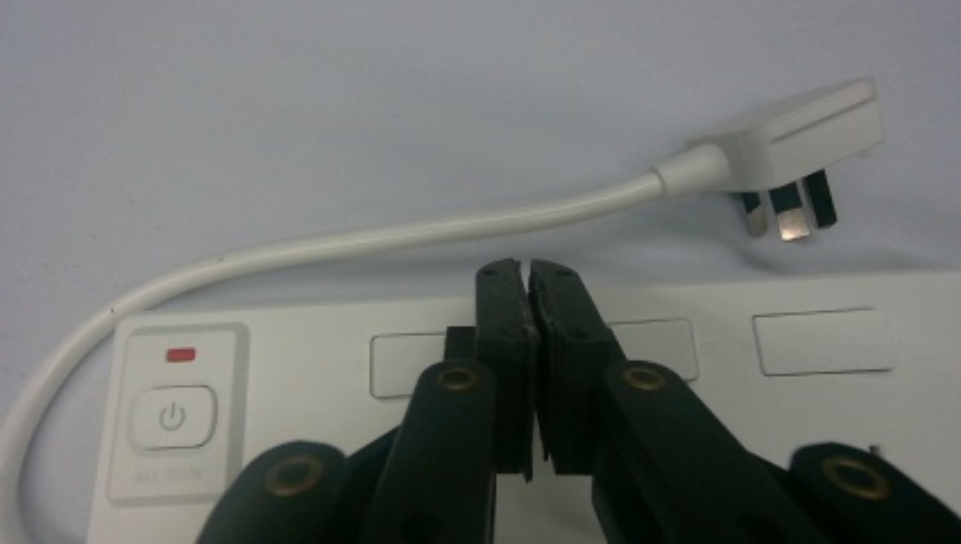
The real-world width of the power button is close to 0.5 in.
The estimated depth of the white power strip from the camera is 4.3 in.
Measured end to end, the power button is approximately 0.8 in.
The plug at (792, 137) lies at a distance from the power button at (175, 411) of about 6.0 in.
